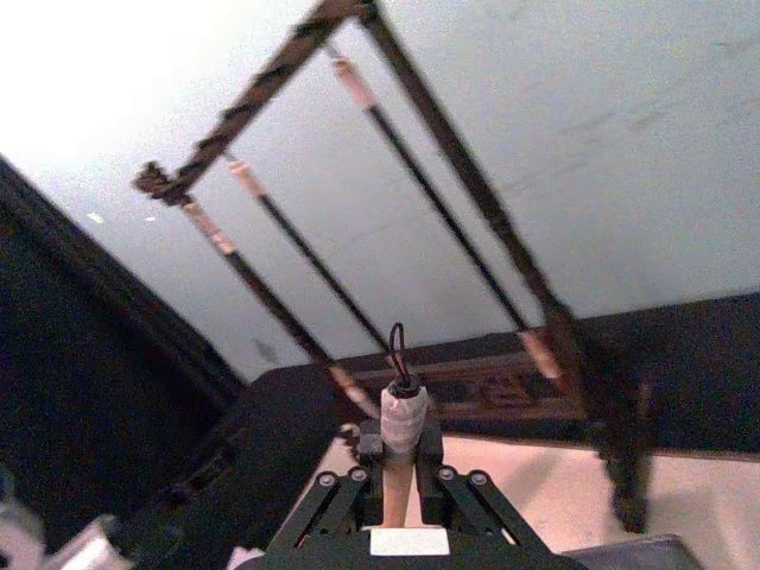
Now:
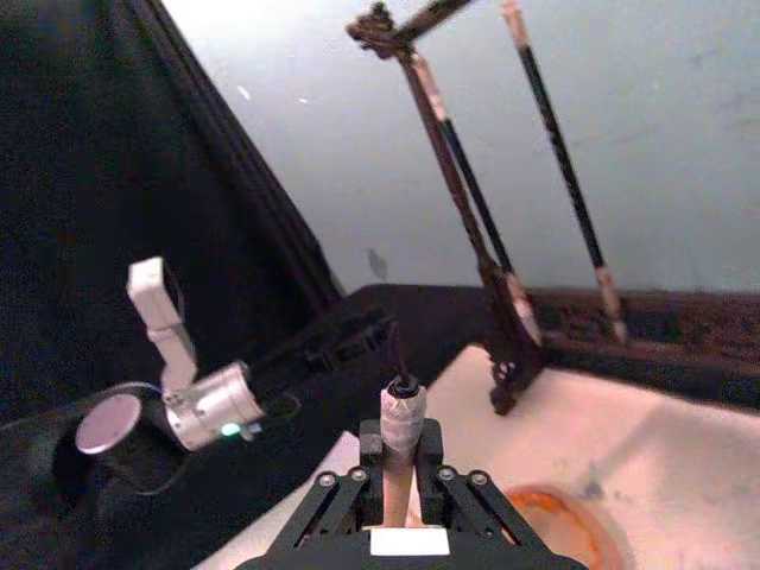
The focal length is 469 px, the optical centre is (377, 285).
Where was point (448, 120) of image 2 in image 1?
[234, 252]
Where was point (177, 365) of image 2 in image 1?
[18, 550]
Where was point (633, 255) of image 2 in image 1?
[461, 308]
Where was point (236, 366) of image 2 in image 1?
[97, 523]
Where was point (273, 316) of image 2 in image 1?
[178, 427]
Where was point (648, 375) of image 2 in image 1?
[481, 424]
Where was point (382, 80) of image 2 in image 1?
[212, 194]
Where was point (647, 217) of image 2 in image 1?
[458, 276]
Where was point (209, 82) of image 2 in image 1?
[59, 213]
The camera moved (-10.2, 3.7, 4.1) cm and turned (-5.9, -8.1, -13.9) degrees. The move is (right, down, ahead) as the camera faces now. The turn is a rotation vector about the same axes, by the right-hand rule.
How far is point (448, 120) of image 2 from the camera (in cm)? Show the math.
Match in image 1: (234, 252)
Lens distortion: small
Without the rotation = (234, 252) rotated by (5.9, 8.1, 13.9) degrees = (319, 180)
Disparity in x = 319 - 448 = -129 px
Pixels from centre = 319 - 377 = -58 px
Depth = (focal length * move right - pixels from centre * move ahead) / disparity = (469 * (-10.2) - (-58) * 4.1) / (-129) = (-4783.8 - (-237.8)) / (-129) = -4546 / (-129) = 35.2 cm
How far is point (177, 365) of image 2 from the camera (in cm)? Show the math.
Match in image 1: (18, 550)
Lens distortion: small
Without the rotation = (18, 550) rotated by (5.9, 8.1, 13.9) degrees = (85, 396)
Disparity in x = 85 - 177 = -92 px
Pixels from centre = 85 - 377 = -292 px
Depth = (focal length * move right - pixels from centre * move ahead) / disparity = (469 * (-10.2) - (-292) * 4.1) / (-92) = (-4783.8 - (-1197.2)) / (-92) = -3586.6 / (-92) = 39.0 cm
